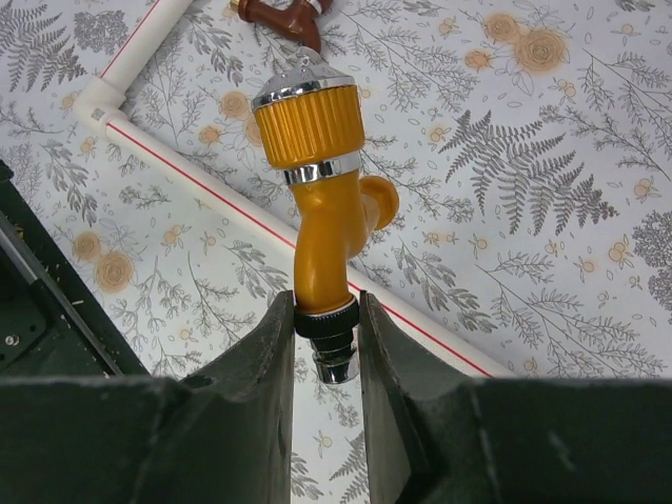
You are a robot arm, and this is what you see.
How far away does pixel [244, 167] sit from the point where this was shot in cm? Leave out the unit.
39.5

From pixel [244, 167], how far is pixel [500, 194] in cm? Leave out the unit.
23.6

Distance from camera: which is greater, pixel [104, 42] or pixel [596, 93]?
pixel [104, 42]

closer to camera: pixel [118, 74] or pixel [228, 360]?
pixel [228, 360]

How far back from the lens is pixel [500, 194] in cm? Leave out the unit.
36.1

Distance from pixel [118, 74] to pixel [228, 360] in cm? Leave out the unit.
41.3

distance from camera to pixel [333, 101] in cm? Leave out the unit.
13.5

